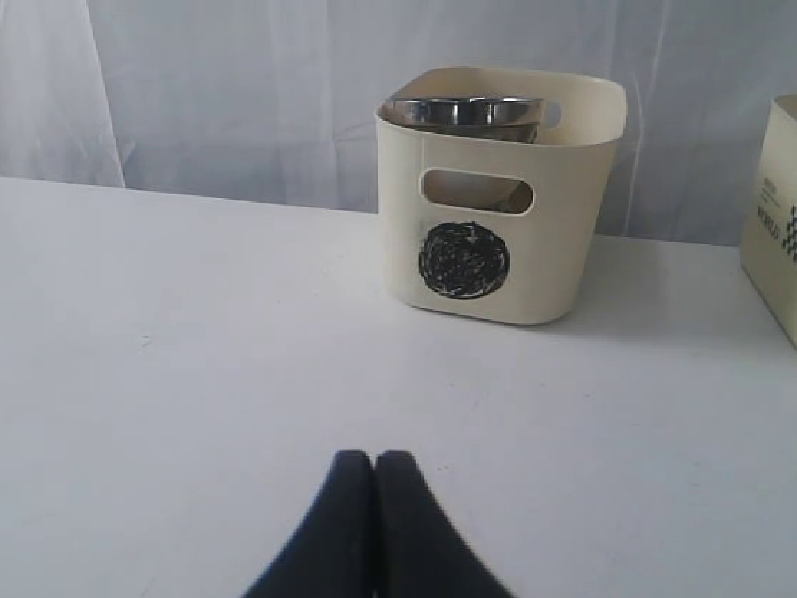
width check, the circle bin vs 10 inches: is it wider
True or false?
False.
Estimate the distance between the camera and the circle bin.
21.7 inches.
